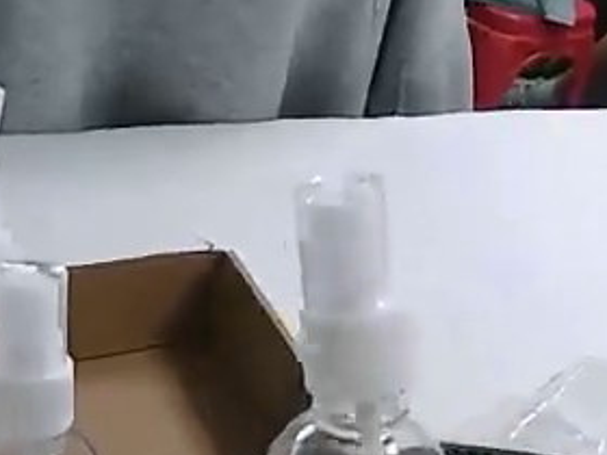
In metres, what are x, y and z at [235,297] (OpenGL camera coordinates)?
(-0.027, -0.028, -0.390)

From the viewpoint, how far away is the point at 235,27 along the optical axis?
54.6 centimetres

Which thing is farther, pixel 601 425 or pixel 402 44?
pixel 402 44

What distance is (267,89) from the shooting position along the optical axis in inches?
22.53

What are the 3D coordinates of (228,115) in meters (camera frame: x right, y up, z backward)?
(-0.044, 0.065, -0.575)

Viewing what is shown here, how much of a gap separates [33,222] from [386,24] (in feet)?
0.848

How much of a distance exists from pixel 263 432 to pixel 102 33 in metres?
0.252

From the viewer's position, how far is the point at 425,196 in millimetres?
524

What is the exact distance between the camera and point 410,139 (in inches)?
22.12

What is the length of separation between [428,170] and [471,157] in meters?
0.034

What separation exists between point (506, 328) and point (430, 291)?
0.038 meters

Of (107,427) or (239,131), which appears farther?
(239,131)

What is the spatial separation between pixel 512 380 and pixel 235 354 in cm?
12.7

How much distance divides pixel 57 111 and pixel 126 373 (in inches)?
7.97

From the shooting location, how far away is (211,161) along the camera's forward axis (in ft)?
1.700

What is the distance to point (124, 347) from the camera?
389 mm

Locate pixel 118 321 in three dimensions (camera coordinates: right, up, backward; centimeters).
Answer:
(-7.3, -3.7, -38.1)

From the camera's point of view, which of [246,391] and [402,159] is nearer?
[246,391]

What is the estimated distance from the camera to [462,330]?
451 millimetres

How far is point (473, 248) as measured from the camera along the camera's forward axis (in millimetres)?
499

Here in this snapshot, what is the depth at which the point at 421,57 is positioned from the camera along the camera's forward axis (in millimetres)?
605
